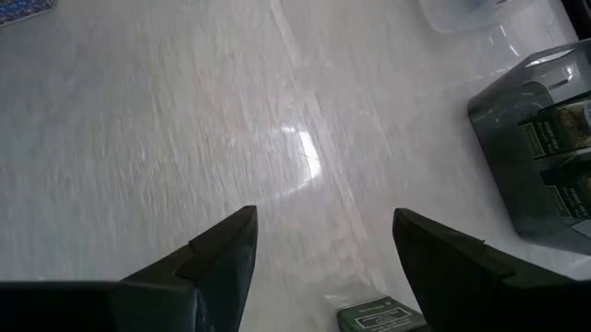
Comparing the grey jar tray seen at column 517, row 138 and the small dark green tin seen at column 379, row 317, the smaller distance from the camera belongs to the small dark green tin.
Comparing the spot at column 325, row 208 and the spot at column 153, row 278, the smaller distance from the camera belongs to the spot at column 153, row 278.
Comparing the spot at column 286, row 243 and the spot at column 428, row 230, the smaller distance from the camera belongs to the spot at column 428, row 230.
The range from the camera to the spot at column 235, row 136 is 30 centimeters.
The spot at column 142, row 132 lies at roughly 28 centimeters from the camera.
